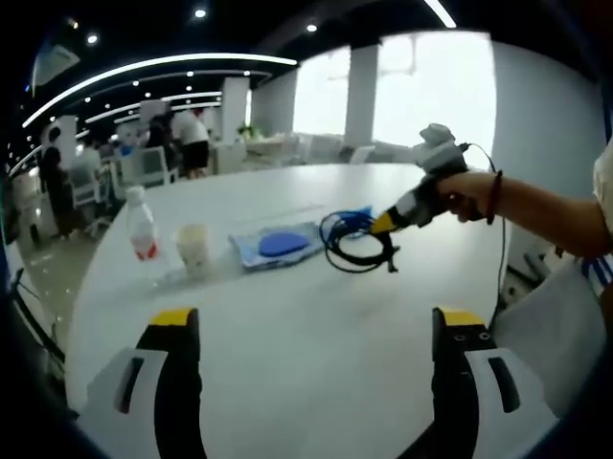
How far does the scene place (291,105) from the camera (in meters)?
4.199

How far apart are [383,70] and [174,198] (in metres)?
3.035

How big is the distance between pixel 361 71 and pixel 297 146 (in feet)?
5.425

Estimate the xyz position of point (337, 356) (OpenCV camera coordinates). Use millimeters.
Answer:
(28, 163, 212)

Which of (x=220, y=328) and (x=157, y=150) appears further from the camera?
(x=157, y=150)

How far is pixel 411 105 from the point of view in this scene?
2.081m

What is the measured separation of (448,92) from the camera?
5.215 ft

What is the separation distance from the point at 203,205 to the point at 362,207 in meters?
0.539

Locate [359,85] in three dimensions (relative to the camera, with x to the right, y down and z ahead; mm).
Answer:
(705, -2177, 2593)

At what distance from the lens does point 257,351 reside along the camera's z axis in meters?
0.209

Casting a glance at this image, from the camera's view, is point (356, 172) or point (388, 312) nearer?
point (388, 312)

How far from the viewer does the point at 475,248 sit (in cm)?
46.2

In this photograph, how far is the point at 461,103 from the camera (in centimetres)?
152.4

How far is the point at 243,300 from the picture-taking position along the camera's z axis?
283 mm

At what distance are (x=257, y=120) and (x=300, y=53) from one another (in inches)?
109.34

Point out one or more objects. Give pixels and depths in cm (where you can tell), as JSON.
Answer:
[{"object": "red label", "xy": [146, 251], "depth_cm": 23.5}, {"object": "white table", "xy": [306, 335], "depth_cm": 23.9}, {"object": "cable", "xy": [356, 239]}, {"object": "pale cup", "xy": [193, 249], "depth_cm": 28.3}]

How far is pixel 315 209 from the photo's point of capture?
620mm

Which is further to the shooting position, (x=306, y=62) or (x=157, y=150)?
(x=306, y=62)
